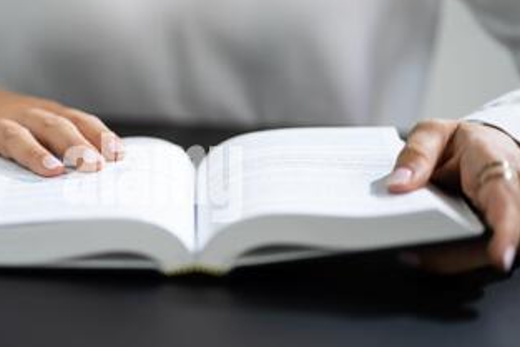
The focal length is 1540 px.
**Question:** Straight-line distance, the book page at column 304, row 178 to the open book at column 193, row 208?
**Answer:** 6.6 cm

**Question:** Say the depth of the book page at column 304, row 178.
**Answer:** 88.0 cm

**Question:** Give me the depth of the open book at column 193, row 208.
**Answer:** 88.5 cm

